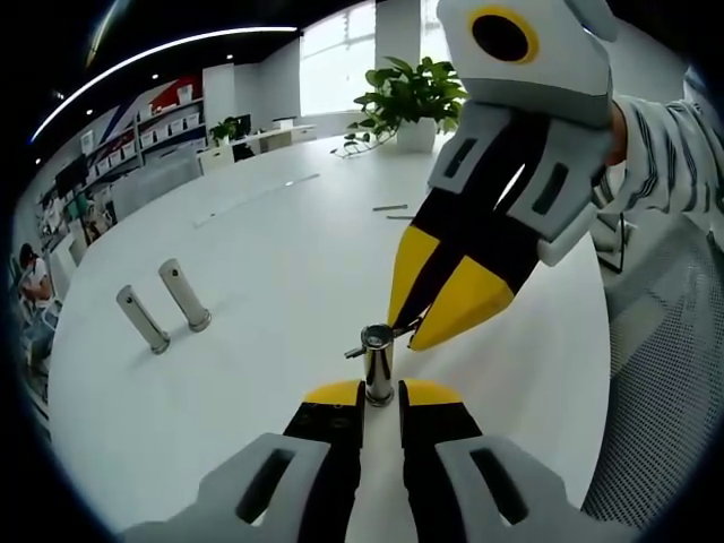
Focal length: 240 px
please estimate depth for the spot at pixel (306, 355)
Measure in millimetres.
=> 155 mm
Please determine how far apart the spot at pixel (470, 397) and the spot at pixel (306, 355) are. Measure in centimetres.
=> 11.3 cm
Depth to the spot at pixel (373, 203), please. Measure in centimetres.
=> 35.8 cm
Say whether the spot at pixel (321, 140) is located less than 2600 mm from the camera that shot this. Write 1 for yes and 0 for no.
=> 1
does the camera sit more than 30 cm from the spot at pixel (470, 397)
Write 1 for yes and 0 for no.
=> 0
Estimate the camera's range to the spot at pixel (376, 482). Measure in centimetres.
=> 9.1 cm
